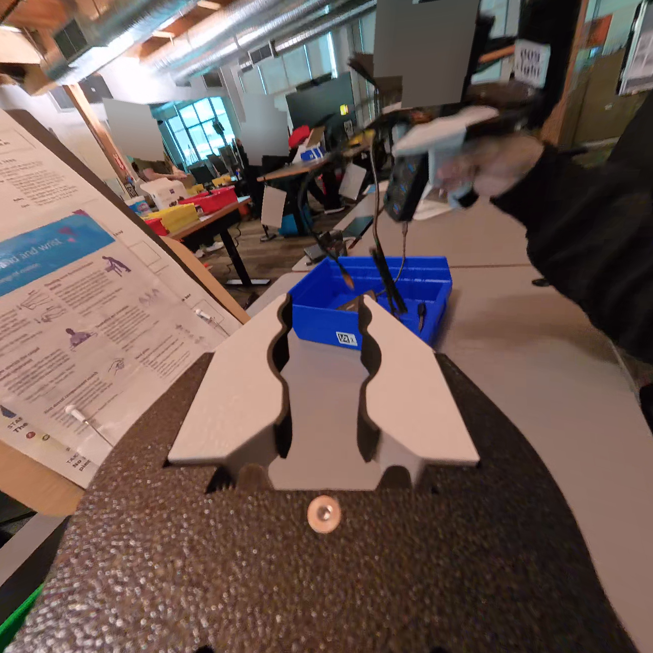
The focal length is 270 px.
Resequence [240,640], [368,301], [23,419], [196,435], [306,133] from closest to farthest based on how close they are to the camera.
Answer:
[240,640]
[196,435]
[368,301]
[23,419]
[306,133]

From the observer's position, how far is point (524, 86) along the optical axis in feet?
0.885

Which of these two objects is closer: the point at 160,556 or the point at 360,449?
the point at 160,556

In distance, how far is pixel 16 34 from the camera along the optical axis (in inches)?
163.12

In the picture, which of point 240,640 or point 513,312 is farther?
point 513,312

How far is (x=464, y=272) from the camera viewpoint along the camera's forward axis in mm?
670

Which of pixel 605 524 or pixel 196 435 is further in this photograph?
pixel 605 524

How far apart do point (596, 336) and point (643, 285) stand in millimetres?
170

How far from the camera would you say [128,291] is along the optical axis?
38.3cm

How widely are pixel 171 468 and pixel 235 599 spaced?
0.031 metres

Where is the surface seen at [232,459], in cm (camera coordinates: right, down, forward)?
(-2.2, 3.1, 6.3)

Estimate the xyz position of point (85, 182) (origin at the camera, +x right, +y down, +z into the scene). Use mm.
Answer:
(-347, -208, 396)

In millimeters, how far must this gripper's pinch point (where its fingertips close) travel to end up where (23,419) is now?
359

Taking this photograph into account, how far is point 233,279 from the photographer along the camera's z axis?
3.006m

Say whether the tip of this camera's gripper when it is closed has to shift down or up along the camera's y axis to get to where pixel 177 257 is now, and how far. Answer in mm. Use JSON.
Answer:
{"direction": "up", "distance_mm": 98}

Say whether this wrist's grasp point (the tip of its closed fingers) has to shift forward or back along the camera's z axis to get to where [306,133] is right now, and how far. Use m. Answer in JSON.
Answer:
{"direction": "forward", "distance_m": 3.739}

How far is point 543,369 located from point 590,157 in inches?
181.45

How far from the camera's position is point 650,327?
12.03 inches

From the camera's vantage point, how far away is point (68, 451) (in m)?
0.297

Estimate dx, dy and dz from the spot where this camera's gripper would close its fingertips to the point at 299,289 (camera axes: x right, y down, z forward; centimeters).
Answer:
(-5.9, -6.6, 45.2)

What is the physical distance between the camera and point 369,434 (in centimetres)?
7.2

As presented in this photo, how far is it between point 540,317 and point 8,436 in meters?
0.744

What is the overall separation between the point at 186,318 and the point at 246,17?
6904mm

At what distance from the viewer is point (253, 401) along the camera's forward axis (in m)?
0.077

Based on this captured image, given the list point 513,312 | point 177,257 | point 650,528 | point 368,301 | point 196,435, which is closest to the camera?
point 196,435

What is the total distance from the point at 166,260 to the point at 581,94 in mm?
5533

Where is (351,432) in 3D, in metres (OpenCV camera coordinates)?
(0.037, 0.155, 0.401)
